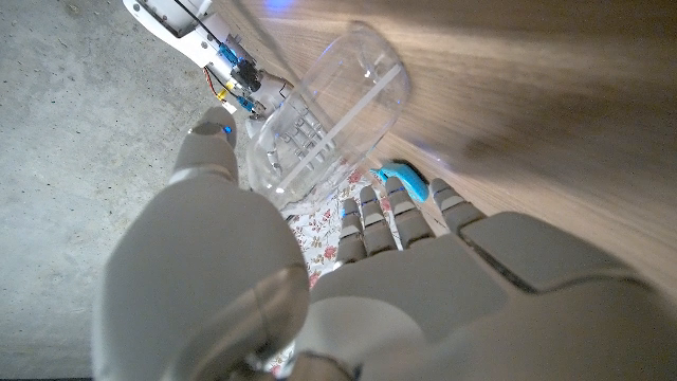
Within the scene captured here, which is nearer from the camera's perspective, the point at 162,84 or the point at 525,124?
the point at 525,124

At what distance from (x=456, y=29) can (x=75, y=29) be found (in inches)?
36.24

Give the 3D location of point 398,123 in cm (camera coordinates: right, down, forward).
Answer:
(5.9, -6.2, 21.5)

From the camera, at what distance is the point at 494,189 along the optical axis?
166mm

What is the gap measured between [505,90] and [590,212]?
0.228ft

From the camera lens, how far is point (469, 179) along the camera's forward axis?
186mm

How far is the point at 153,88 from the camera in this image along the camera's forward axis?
0.721m

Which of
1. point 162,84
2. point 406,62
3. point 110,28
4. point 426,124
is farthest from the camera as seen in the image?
point 162,84

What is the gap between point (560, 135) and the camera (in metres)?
0.091

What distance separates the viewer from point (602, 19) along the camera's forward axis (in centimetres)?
5.7

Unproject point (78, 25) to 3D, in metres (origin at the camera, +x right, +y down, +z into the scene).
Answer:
(-0.643, -0.396, 0.595)

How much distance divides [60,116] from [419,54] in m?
0.981

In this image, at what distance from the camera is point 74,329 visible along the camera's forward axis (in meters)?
0.989

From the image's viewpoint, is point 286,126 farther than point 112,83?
No

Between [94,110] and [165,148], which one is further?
[165,148]

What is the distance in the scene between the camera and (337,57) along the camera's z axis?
0.131 m

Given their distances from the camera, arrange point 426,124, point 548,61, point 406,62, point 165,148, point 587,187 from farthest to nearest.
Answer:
point 165,148 → point 426,124 → point 406,62 → point 587,187 → point 548,61

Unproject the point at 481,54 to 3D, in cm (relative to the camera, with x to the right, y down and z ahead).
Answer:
(5.8, -5.1, 9.1)

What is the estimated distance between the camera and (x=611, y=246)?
115 mm

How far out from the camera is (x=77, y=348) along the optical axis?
104.1cm

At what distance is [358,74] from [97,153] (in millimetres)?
966

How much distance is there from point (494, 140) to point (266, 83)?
376 millimetres

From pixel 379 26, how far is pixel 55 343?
5.242 ft
